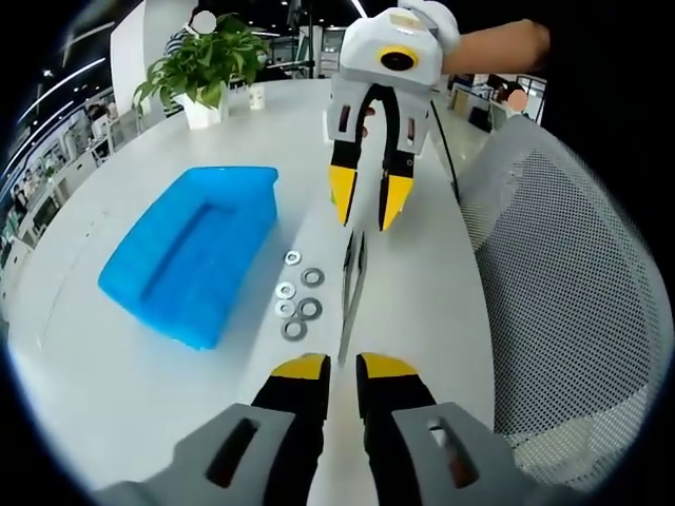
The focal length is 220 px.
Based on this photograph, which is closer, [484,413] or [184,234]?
[484,413]

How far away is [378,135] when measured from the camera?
1.341ft

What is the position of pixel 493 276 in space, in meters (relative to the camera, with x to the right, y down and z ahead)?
(0.170, 0.026, 0.208)

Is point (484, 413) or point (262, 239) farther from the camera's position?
point (262, 239)

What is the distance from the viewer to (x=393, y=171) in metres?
0.167

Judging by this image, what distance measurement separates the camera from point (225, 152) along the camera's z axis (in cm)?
34.2

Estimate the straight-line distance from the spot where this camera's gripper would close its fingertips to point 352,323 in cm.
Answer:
4.2

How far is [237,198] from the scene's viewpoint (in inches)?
8.69

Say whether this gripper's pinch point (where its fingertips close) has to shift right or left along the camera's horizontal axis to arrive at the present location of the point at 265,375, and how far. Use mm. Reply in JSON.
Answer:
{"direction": "left", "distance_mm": 55}

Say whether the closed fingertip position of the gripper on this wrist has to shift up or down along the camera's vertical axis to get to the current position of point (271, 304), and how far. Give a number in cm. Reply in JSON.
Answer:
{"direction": "up", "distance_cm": 2.0}

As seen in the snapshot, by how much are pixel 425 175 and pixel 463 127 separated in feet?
15.106

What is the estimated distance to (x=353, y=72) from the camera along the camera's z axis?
127 mm

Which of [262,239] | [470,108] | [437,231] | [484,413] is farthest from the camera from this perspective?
[470,108]

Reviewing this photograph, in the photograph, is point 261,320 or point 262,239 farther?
point 262,239

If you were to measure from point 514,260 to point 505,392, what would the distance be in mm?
134

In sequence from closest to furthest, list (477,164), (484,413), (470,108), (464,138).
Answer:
(484,413)
(477,164)
(464,138)
(470,108)

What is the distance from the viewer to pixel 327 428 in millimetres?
107

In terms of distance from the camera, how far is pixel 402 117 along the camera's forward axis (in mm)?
153

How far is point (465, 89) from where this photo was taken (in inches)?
145.14

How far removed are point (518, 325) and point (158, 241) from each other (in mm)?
361

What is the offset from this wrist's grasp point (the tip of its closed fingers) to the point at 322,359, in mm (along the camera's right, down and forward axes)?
(-13, -5, -12)

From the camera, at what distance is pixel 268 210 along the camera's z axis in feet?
0.647

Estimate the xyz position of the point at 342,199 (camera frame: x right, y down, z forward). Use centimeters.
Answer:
(0.0, -4.3, 17.2)

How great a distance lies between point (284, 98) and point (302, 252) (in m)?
0.795

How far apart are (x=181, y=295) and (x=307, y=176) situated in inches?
8.28

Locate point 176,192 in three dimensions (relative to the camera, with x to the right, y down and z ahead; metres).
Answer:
(-0.179, -0.067, 0.186)

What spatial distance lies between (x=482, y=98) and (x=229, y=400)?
19.351 ft
